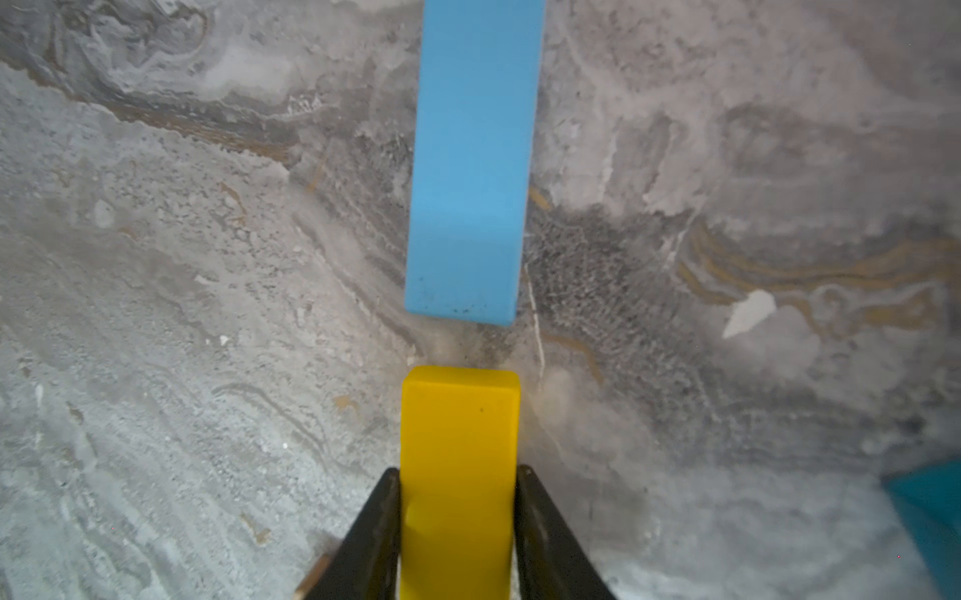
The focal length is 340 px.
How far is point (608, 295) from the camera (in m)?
0.088
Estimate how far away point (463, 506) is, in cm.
7.9
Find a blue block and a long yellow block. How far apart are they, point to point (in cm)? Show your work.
Blue block: at (482, 36), depth ≈ 7.6 cm
Long yellow block: at (458, 405), depth ≈ 7.9 cm
Difference in the image plane ≈ 7.9 cm
Depth difference = 7.9 - 7.6 = 0.3 cm
Total distance = √(difference in the image plane² + depth difference²) = √(7.9² + 0.3²) = 7.9 cm
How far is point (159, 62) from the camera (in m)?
0.118
